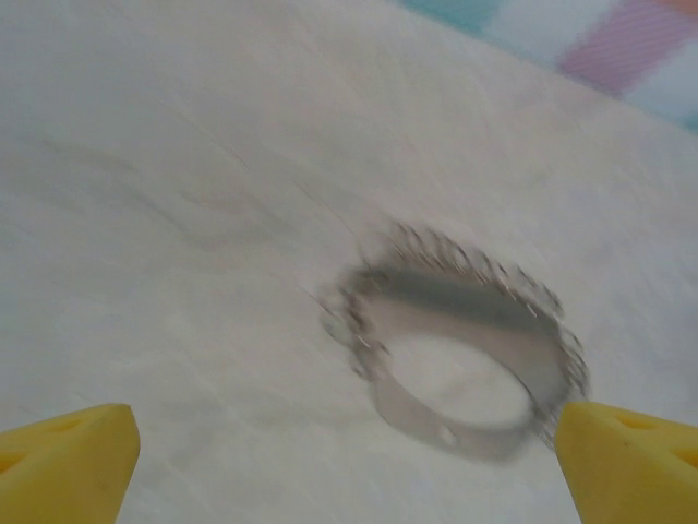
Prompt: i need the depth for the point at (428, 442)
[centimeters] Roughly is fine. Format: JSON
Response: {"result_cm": 26}

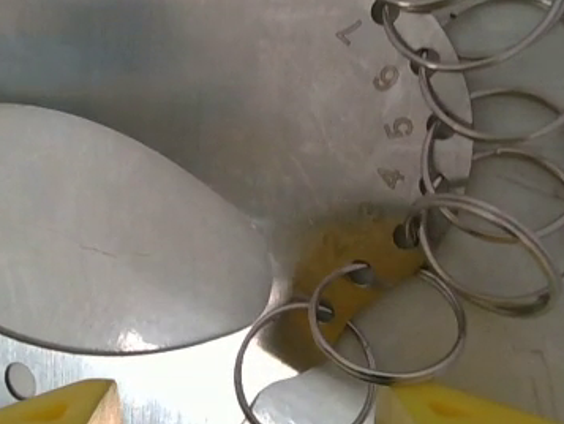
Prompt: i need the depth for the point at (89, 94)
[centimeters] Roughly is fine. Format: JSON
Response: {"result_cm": 12}

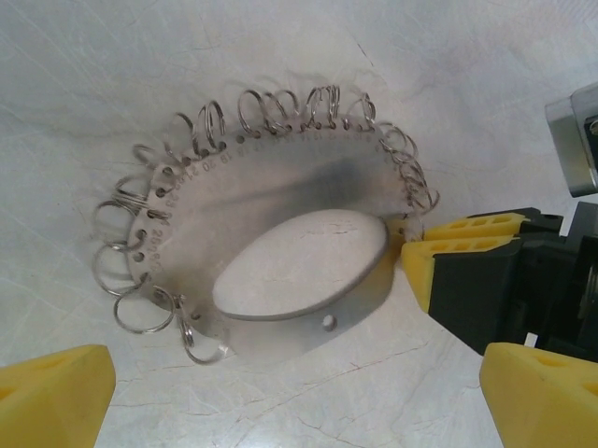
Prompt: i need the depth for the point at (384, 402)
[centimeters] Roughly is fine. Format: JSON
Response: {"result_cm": 22}

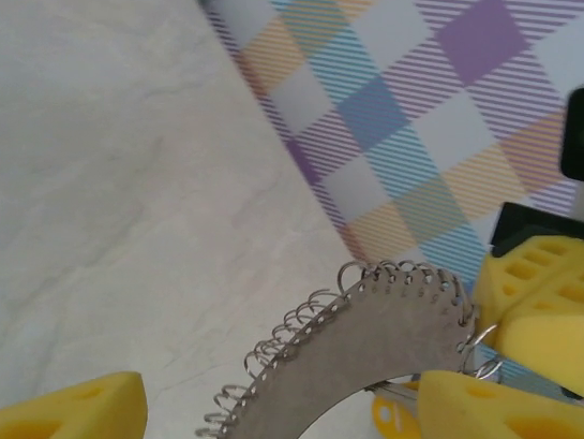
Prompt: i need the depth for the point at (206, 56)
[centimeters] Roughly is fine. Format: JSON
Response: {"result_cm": 61}

